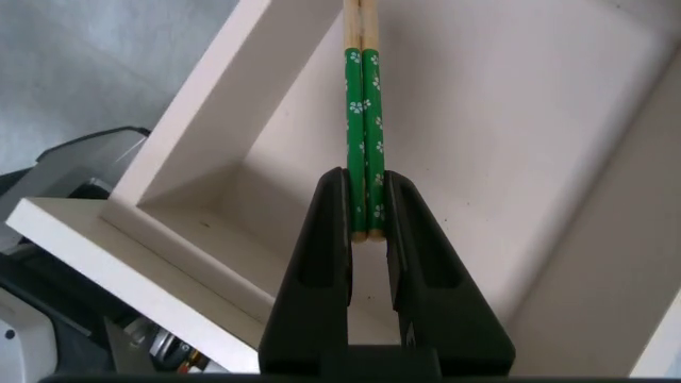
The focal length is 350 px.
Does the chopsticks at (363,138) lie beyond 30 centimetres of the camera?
No.

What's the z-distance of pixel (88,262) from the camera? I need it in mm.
Somewhere near 189 millimetres.

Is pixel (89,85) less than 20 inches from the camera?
No.

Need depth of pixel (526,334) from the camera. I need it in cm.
31.6 centimetres, roughly.

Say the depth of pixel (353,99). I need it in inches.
About 5.1 inches.

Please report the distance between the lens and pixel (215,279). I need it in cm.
Close to 22.1 centimetres.

